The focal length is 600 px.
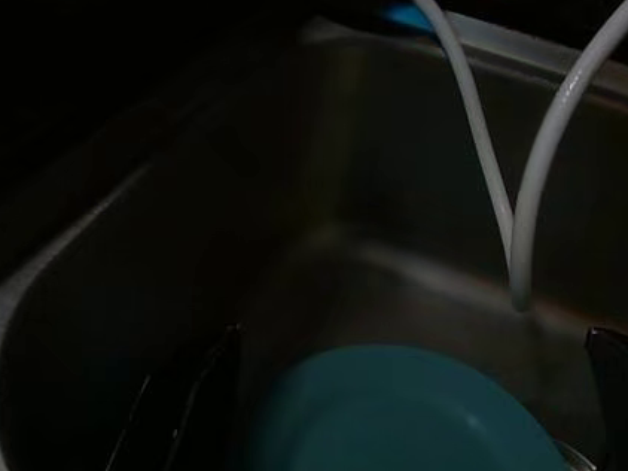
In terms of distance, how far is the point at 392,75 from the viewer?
40.2cm

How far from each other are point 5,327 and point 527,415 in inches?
13.36

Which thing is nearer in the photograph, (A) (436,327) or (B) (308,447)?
(B) (308,447)

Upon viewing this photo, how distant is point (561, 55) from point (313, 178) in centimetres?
18.6

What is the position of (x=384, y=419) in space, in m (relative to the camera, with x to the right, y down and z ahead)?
(0.049, 0.127, 0.406)

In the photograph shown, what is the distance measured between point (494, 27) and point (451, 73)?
4.1cm

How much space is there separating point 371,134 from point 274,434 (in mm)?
213

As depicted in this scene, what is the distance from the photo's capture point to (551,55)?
0.38 metres

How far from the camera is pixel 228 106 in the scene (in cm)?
32.4

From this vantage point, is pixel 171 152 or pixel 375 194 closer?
pixel 171 152

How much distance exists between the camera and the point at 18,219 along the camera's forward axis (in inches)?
8.59

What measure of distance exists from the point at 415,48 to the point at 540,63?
0.08 metres

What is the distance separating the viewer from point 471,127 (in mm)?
397

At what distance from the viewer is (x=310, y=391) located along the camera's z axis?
41.2cm

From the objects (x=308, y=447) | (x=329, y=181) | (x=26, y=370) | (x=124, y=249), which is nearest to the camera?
(x=26, y=370)

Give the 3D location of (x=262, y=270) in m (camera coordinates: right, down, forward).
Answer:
(-0.036, 0.025, 0.438)

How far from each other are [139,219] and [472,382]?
0.27 m

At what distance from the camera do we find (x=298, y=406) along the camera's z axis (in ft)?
1.33

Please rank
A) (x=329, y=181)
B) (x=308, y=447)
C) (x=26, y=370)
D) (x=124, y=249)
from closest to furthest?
(x=26, y=370) < (x=124, y=249) < (x=308, y=447) < (x=329, y=181)

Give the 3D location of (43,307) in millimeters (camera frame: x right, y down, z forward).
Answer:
(-95, 26, 220)

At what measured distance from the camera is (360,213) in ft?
1.53

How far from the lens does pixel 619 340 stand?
0.09 m

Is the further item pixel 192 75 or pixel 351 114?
pixel 351 114
